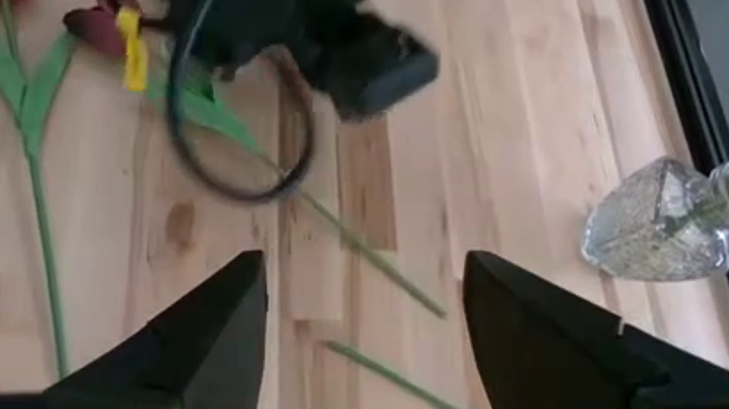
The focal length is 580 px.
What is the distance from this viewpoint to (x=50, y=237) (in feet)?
1.098

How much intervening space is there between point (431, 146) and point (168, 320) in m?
0.402

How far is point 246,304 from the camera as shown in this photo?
8.1cm

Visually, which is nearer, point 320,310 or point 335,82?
point 335,82

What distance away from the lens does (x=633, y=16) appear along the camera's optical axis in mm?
619

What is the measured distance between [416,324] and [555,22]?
34.4cm

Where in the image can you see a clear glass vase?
(669,219)

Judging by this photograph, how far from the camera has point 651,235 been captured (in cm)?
41.1

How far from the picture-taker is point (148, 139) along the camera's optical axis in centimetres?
37.8

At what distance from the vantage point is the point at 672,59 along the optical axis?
605 millimetres

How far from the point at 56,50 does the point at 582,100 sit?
0.446 metres

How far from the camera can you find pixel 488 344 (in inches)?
3.82

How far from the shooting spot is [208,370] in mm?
64

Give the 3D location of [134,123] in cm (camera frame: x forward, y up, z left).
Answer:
(37.8, 5.5, 15.6)

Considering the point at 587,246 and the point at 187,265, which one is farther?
the point at 587,246

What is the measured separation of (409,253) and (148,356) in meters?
0.365

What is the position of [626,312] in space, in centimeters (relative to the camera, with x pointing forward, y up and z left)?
(48.1, -8.6, -21.0)

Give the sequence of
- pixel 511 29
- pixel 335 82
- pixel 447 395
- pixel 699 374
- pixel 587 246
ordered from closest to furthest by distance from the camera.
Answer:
pixel 699 374, pixel 335 82, pixel 447 395, pixel 587 246, pixel 511 29
